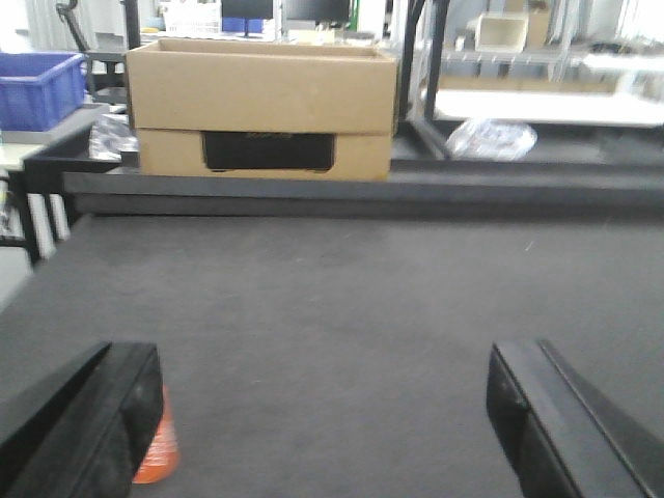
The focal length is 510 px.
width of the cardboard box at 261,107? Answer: 0.457 m
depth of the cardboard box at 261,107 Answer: 0.888 m
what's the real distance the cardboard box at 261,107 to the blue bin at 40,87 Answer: 0.864 m
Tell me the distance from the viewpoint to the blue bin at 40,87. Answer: 1.411 m
